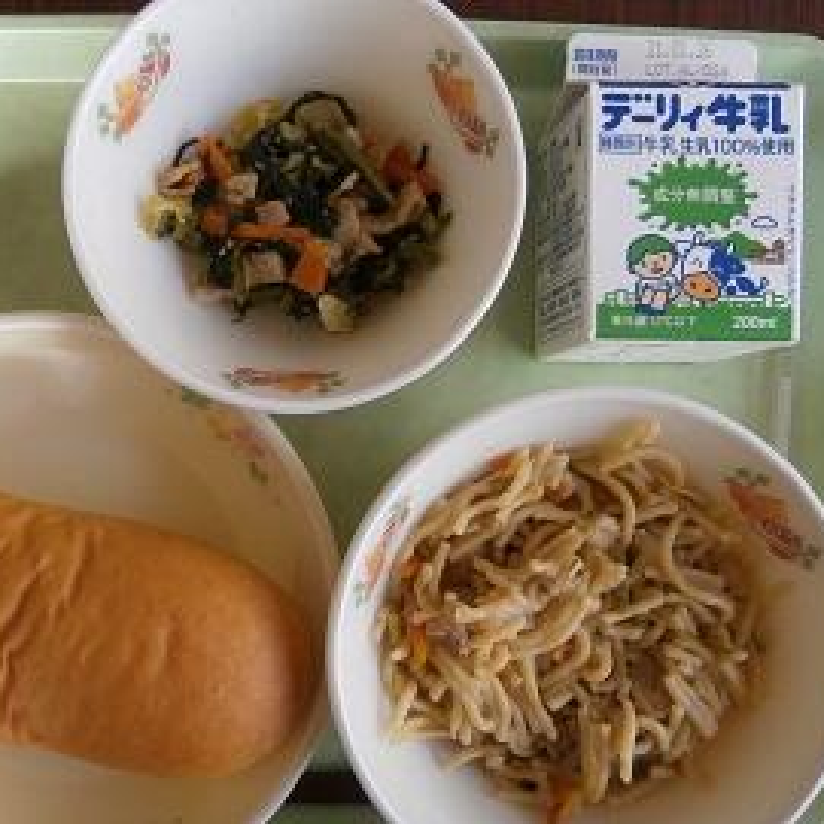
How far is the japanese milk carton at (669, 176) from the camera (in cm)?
27.4
